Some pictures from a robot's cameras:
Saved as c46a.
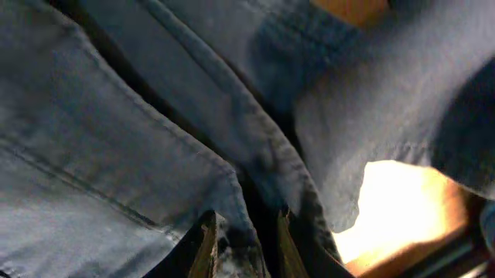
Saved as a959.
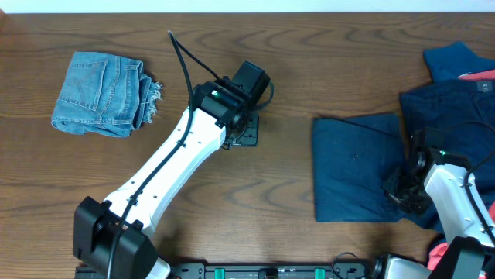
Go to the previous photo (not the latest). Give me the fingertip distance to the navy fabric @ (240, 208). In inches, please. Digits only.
0.8
